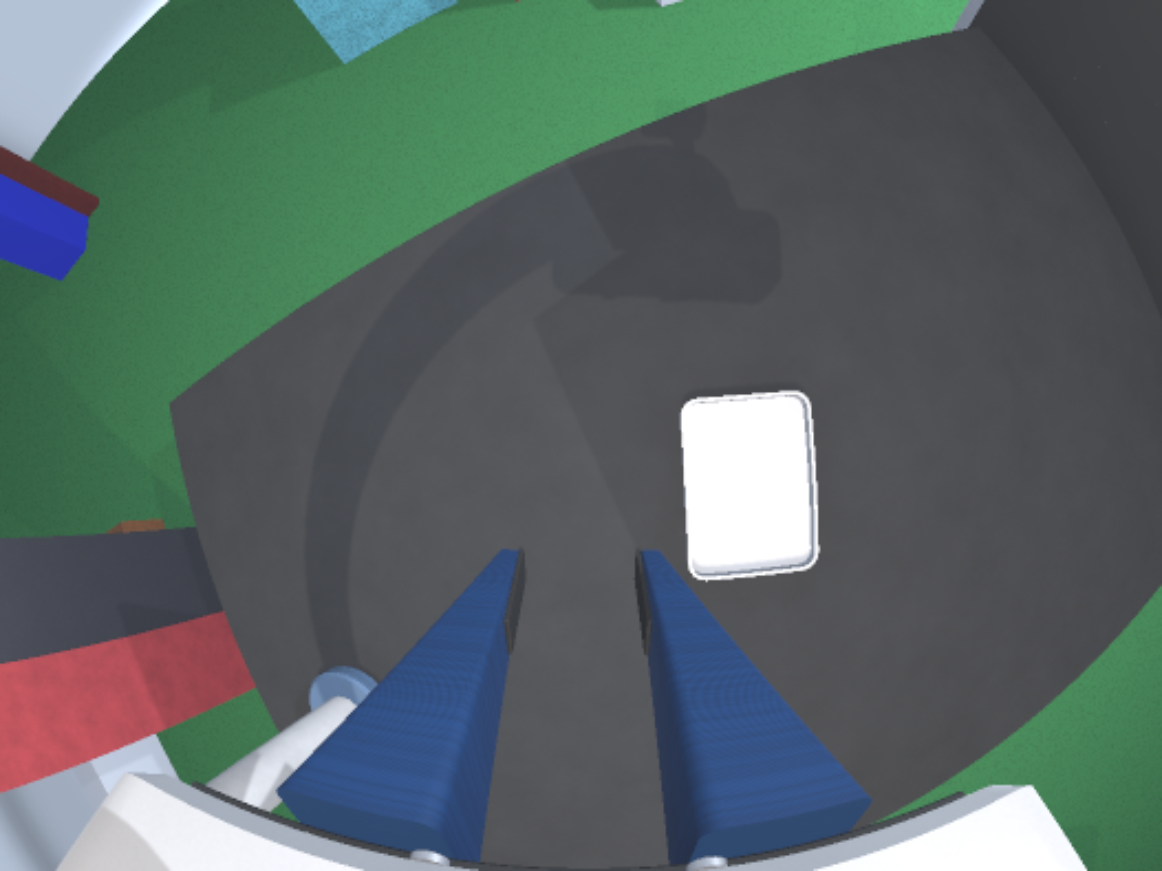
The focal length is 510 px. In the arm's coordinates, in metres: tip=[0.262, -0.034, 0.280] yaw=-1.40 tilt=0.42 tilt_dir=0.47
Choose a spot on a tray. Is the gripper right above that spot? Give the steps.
Tray: at (748, 486)
Going straight down, the gripper lands at: (627, 496)
Gap right in the image: about 0.091 m
Gap up in the image: about 0.007 m
Image right, in the arm's axes = (cos(yaw), sin(yaw)) = (cos(-1.40), sin(-1.40)) = (0.170, -0.985)
Image up, in the arm's axes = (-sin(yaw), cos(yaw)) = (0.985, 0.170)
Move = gap right * image right + gap up * image up = 0.091 * (0.170, -0.985) + 0.007 * (0.985, 0.170) = (0.022, -0.088) m
Goal = tip + move = (0.262, -0.034) + (0.022, -0.088) = (0.284, -0.122) m
Length of the move = sqrt(0.022^2 + (-0.088)^2) = 0.091 m
Lined up (within 0.02 m)? 0.091 >= 0.02, so no
